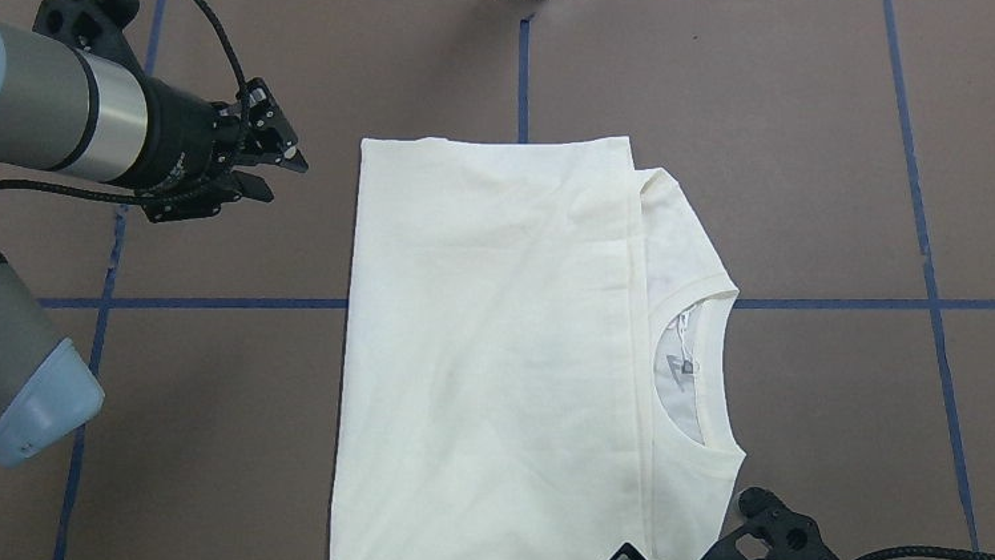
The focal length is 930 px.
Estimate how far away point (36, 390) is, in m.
0.543
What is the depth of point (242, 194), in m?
0.734
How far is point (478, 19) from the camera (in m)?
1.022
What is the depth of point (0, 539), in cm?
81.5
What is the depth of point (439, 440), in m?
0.838
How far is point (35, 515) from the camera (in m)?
0.821
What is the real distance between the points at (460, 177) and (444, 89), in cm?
12.3
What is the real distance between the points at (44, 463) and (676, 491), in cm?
56.7
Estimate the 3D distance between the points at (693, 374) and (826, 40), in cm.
44.0
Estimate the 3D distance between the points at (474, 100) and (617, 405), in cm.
37.6
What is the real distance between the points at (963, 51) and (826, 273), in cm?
32.9
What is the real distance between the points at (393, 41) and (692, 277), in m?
0.427
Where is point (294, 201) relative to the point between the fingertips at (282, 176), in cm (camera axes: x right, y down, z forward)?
-3.7, -1.9, 17.4
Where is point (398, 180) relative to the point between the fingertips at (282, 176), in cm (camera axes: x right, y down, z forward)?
6.9, -3.9, 16.5
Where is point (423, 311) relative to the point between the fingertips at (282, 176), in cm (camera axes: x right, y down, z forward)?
9.9, 9.7, 12.5
